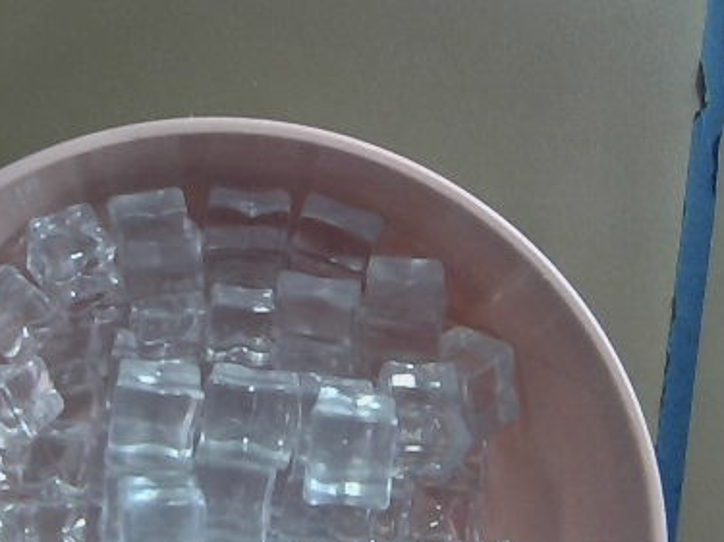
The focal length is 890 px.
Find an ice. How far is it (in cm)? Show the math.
Position in the image: (350, 433)
Edge pixels: (345, 502), (353, 395)
Size in the image = √((353 − 345)² + (502 − 395)²) = 107 px
True size ≈ 3.0 cm
Depth = focal length × true size ÷ size in the image = 890 × 3.0 ÷ 107 = 25.0 cm
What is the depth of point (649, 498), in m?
0.199
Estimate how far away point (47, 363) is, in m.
0.247
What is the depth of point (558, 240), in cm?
29.5
